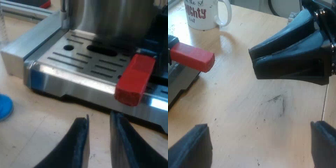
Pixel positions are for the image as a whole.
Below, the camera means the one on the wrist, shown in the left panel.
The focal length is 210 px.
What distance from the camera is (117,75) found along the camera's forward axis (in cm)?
32.1

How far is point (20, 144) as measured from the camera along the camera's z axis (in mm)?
306

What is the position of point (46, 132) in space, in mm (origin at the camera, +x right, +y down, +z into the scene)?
(-55, 71, 319)

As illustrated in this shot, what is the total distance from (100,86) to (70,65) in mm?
64

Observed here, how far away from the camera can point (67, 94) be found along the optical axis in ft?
1.122

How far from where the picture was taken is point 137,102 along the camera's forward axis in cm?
16.6

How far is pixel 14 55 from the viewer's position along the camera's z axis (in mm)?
379

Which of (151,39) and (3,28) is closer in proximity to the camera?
(151,39)

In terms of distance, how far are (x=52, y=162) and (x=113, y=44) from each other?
0.330 meters

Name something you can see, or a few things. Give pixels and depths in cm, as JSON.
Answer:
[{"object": "espresso machine", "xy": [70, 75], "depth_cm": 32.8}]

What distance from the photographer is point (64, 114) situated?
34.3 centimetres

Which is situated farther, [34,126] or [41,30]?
[41,30]

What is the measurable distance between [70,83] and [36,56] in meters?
0.083

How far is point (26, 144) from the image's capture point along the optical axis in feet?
1.004

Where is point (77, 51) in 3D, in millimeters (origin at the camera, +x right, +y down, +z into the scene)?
(-11, -56, 371)

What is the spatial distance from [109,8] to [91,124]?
0.200 metres

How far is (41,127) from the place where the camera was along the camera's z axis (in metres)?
0.325
